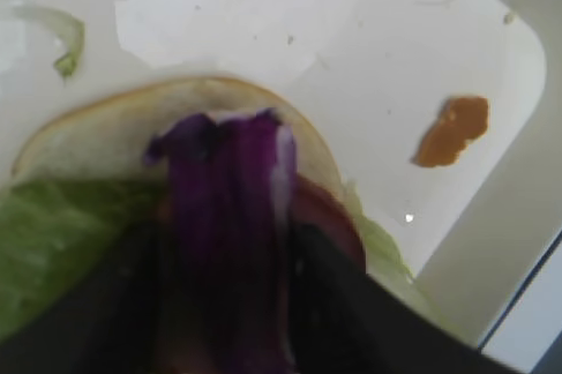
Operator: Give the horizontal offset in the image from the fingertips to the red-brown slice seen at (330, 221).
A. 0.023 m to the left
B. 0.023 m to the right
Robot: B.
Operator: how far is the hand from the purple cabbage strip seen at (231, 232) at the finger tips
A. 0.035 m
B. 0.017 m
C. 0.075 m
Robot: B.
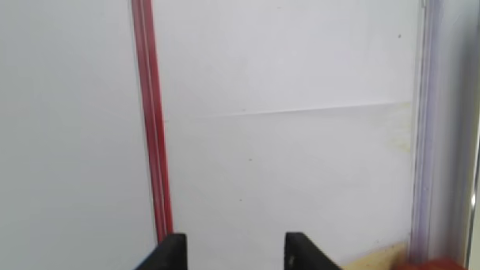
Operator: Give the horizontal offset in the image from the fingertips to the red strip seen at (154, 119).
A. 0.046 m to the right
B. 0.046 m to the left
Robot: B.
